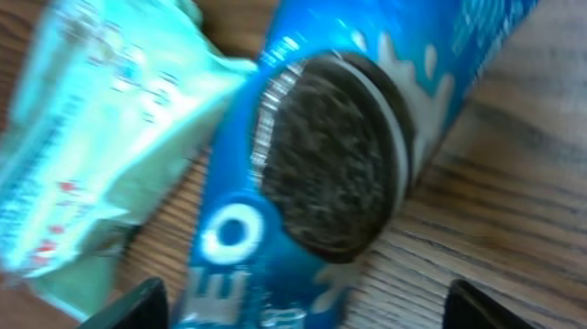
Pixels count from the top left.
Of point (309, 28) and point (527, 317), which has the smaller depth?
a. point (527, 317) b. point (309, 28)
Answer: b. point (309, 28)
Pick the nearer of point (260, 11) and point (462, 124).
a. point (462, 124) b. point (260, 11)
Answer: a. point (462, 124)
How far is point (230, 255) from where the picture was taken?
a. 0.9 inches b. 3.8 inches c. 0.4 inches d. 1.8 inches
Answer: b. 3.8 inches
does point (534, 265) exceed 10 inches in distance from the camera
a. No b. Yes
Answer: a. No
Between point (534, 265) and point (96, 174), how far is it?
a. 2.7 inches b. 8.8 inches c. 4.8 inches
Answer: c. 4.8 inches
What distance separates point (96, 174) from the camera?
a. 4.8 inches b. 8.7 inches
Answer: a. 4.8 inches
